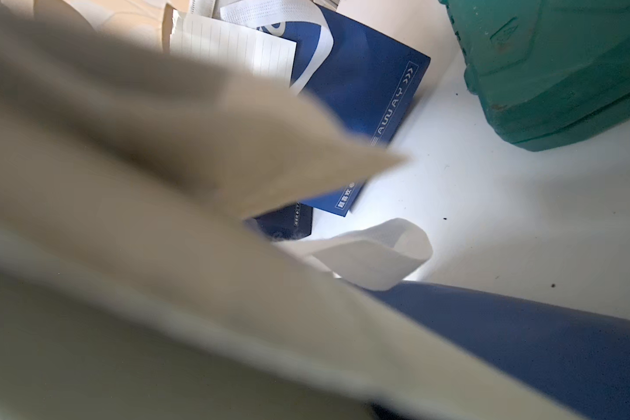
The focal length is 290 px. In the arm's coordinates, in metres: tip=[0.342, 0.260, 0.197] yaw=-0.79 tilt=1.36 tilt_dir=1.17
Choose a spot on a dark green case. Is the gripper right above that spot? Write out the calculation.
Dark green case: pixel (571, 24)
Going straight down, the gripper lands at: (560, 410)
Offset right in the image ≈ 0.112 m
Offset up in the image ≈ 0.163 m
Image right, in the arm's axes = (cos(yaw), sin(yaw)) = (cos(-0.79), sin(-0.79)) = (0.704, -0.710)
Image up, in the arm's axes = (-sin(yaw), cos(yaw)) = (0.710, 0.704)
Move = offset right × image right + offset up × image up = 0.112 × (0.704, -0.710) + 0.163 × (0.710, 0.704) = (0.195, 0.035) m
Target = tip + move = (0.342, 0.260) + (0.195, 0.035) = (0.537, 0.295) m
Distance to move = √(0.195² + 0.035²) = 0.198 m
Lined up (within 0.02 m)? 0.198 ≥ 0.02, so no
